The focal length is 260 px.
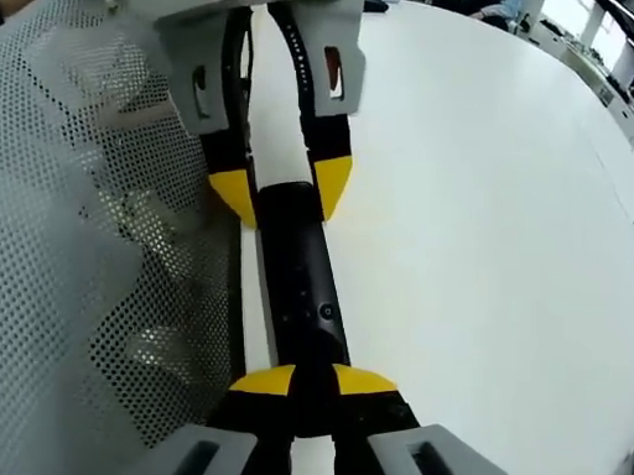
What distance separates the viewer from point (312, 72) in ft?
0.32

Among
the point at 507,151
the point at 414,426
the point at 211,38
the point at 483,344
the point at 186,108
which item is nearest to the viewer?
the point at 414,426

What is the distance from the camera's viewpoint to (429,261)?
162mm

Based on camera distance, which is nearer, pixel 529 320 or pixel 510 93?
pixel 529 320

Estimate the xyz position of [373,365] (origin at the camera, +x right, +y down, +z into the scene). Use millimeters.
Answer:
(33, 74, 136)

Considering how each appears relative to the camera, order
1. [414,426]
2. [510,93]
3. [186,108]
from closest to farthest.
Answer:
[414,426] < [186,108] < [510,93]

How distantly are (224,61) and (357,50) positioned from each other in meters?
0.06

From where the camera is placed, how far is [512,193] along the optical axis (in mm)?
186

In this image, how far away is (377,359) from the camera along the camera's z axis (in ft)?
0.45

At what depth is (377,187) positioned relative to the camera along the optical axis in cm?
18.5

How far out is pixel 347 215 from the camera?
0.18 m

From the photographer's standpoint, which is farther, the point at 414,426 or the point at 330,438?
the point at 330,438

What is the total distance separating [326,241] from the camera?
6.67 inches

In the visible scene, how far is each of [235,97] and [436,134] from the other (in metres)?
0.18

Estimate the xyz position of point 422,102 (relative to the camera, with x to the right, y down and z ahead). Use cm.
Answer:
(11.0, -14.3, 23.1)

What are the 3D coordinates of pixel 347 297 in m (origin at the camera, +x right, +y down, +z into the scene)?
(0.018, 0.036, 0.153)

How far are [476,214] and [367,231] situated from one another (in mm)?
92

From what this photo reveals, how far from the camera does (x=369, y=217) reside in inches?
6.89

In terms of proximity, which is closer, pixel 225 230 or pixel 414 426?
pixel 414 426

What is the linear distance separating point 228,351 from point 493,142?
11.70 inches

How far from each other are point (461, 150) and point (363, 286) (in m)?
0.16

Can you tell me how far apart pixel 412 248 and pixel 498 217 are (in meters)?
0.09

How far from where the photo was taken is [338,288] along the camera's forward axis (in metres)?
0.16
